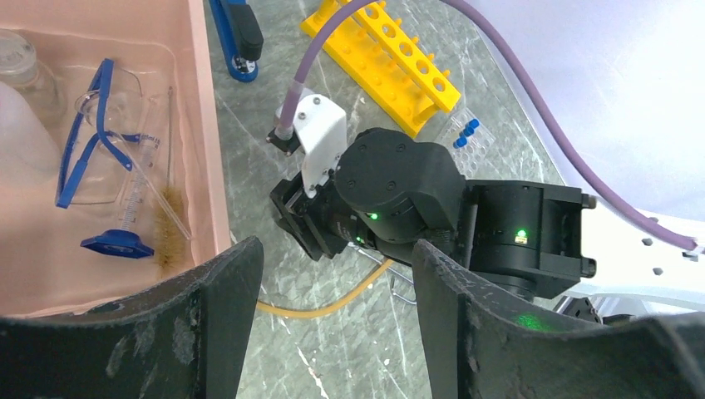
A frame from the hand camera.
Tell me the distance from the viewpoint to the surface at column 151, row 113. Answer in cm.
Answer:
38.4cm
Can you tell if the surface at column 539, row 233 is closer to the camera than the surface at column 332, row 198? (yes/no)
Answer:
yes
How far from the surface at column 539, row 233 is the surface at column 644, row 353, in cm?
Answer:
21.4cm
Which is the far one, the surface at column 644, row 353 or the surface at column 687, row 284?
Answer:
the surface at column 687, row 284
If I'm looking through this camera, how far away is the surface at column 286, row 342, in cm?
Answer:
39.8cm
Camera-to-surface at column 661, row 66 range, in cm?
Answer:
56.4cm
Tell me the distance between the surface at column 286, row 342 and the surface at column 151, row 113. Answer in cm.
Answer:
28.9cm
